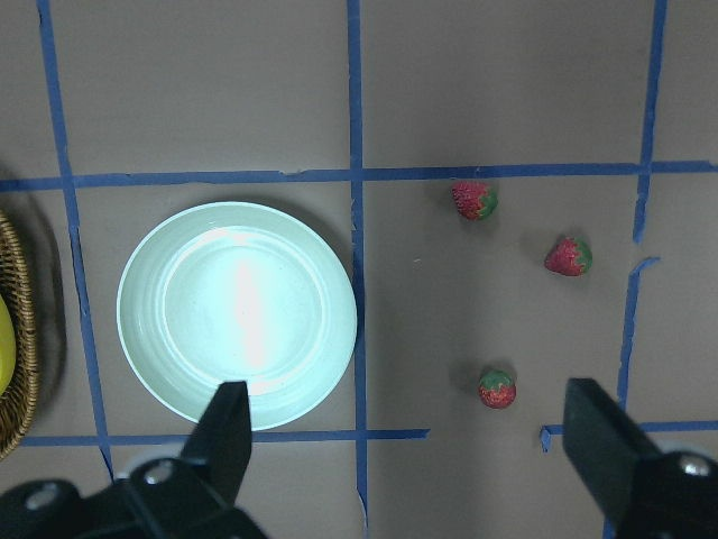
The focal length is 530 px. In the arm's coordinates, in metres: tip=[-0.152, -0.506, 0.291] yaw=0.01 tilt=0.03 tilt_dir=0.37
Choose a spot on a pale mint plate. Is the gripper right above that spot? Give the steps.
Pale mint plate: at (236, 292)
Going straight down, the gripper lands at: (379, 246)
Gap right in the image ≈ -0.122 m
Gap up in the image ≈ -0.037 m
Image right, in the arm's axes = (cos(yaw), sin(yaw)) = (cos(0.01), sin(0.01)) = (1.000, 0.010)
Image up, in the arm's axes = (-sin(yaw), cos(yaw)) = (-0.010, 1.000)
Move = gap right × image right + gap up × image up = -0.122 × (1.000, 0.010) + (-0.037) × (-0.010, 1.000) = (-0.122, -0.038) m
Goal = tip + move = (-0.152, -0.506) + (-0.122, -0.038) = (-0.274, -0.544) m
Length of the move = √((-0.122)² + (-0.038)²) = 0.128 m
Lined up (within 0.02 m)? 0.128 ≥ 0.02, so no
